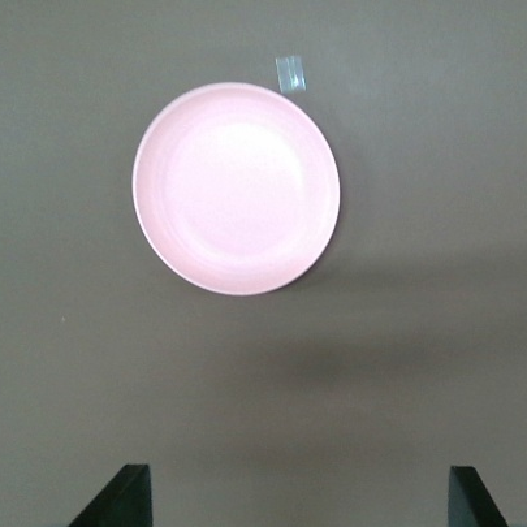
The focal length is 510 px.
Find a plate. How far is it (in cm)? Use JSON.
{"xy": [238, 189], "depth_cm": 49.4}
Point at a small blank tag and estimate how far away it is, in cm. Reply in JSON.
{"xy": [290, 67], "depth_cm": 47.2}
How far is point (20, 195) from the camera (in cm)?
50.9
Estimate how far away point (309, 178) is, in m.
0.486
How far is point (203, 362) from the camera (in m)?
0.544
